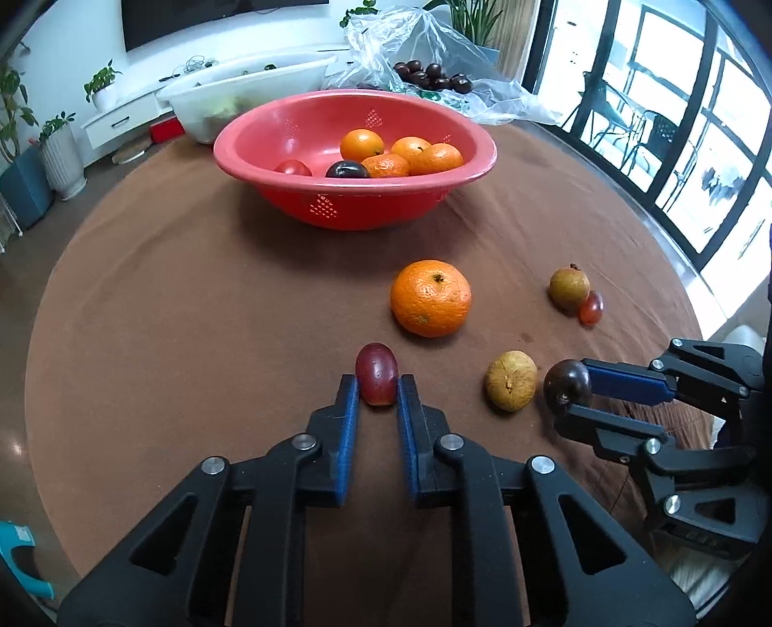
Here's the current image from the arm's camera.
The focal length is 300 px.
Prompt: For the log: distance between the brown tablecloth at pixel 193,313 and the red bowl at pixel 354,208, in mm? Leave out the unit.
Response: 109

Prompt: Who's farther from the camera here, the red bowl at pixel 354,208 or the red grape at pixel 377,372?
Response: red bowl

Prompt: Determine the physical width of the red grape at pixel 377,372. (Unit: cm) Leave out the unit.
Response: 1.8

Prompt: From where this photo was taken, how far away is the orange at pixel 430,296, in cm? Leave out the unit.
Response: 13.1

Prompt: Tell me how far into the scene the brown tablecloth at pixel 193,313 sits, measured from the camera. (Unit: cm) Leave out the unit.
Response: 14.7

